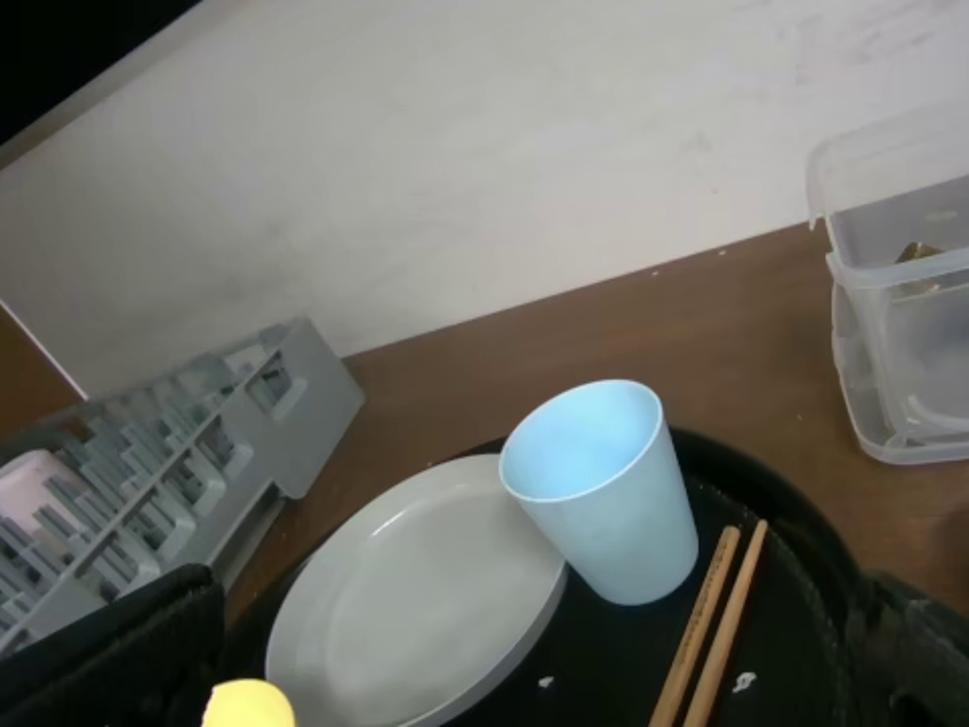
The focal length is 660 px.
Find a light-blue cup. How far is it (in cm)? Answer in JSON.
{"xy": [614, 445], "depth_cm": 32.1}
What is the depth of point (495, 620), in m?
0.335
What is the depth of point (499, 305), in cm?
70.5
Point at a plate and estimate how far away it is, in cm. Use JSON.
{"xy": [422, 598], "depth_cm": 37.3}
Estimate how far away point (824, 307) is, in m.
0.448
